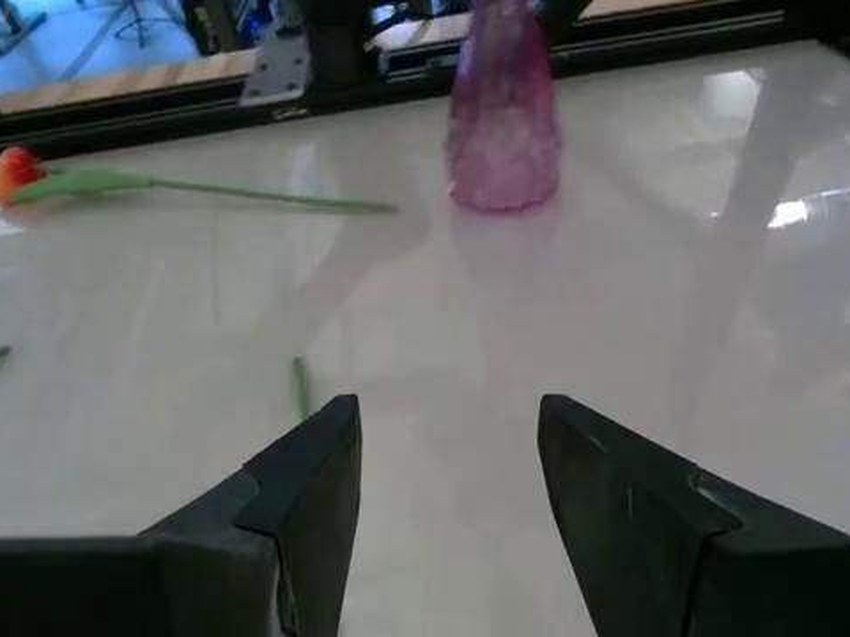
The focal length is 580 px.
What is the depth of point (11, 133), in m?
0.502
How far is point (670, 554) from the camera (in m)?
0.063
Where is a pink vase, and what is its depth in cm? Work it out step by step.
Position in the image: (503, 135)
Opposite edges: (450, 106), (555, 106)
Apparent size = 555 − 450 = 105 px
Real size ≈ 5.5 cm
Depth = focal length × real size ÷ apparent size = 580 × 5.5 ÷ 105 = 30.4 cm
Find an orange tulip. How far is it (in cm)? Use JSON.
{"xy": [15, 168], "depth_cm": 40.8}
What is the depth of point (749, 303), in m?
0.260
